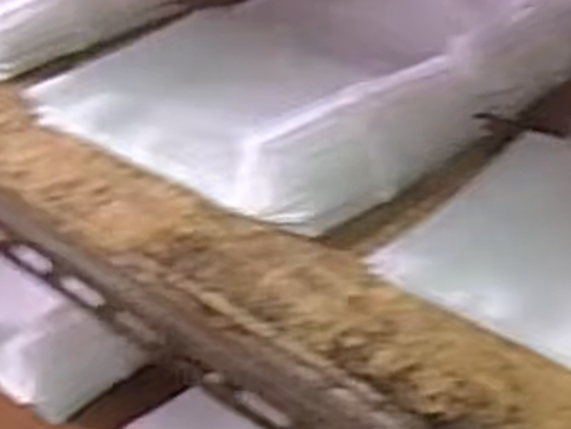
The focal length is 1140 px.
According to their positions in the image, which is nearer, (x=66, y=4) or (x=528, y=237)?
(x=528, y=237)

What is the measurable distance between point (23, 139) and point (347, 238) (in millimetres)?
249

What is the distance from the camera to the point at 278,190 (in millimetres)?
646

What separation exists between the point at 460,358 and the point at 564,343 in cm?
5.2

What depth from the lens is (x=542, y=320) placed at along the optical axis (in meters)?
0.567

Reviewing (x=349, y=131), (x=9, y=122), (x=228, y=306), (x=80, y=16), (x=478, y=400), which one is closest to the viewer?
(x=478, y=400)

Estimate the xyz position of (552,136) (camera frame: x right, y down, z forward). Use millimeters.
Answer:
(170, -50, 716)

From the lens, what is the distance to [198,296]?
0.617 m

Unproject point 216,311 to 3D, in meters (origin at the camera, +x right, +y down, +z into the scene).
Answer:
(-0.036, 0.051, 0.607)

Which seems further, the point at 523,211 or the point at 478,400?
the point at 523,211

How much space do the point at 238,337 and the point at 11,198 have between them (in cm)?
20.7

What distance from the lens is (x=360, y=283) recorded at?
61.1cm

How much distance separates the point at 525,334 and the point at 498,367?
0.088ft

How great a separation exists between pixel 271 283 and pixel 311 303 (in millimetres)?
28

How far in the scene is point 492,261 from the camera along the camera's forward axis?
0.611 m

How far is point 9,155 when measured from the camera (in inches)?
29.66

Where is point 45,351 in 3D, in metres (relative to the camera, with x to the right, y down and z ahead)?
(-0.207, 0.119, 1.010)

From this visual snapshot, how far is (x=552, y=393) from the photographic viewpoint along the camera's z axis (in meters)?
0.527

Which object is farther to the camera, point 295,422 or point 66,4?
point 66,4

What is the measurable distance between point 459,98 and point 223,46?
0.216 m

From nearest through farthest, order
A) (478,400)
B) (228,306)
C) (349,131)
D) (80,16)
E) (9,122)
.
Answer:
(478,400)
(228,306)
(349,131)
(9,122)
(80,16)

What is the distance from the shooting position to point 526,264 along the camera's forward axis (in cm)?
60.5

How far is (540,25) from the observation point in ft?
2.613
